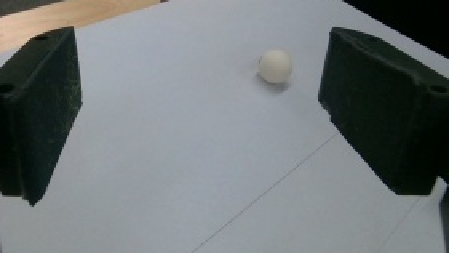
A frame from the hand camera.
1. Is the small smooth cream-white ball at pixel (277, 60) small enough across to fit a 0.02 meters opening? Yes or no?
no
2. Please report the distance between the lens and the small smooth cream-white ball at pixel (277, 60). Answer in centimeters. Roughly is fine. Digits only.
40
